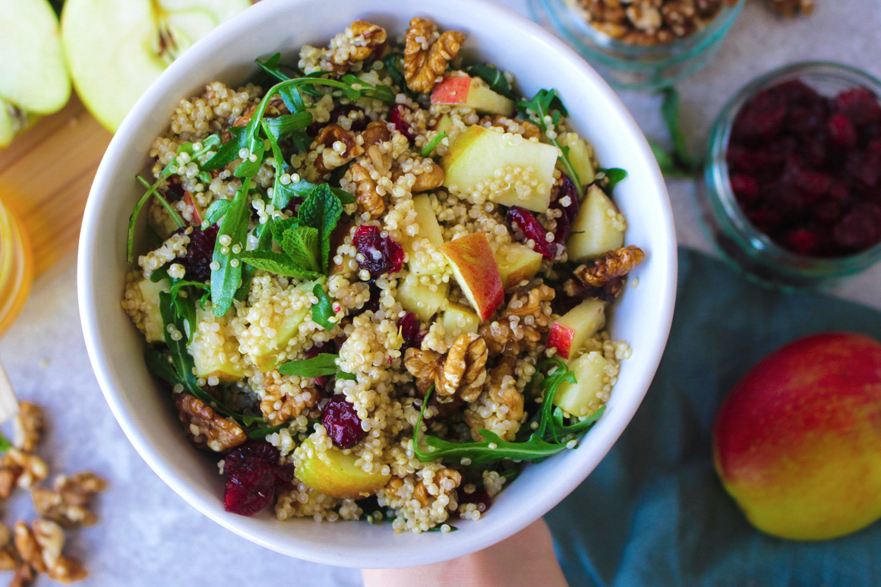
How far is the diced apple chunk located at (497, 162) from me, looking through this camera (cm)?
29 cm
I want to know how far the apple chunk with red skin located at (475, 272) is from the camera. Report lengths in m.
0.27 m
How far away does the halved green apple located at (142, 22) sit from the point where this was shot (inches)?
15 in
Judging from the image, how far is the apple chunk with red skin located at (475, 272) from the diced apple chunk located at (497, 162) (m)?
0.03 m
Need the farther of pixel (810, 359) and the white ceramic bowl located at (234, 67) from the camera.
pixel (810, 359)
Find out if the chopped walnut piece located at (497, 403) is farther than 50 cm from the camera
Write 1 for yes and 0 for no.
0
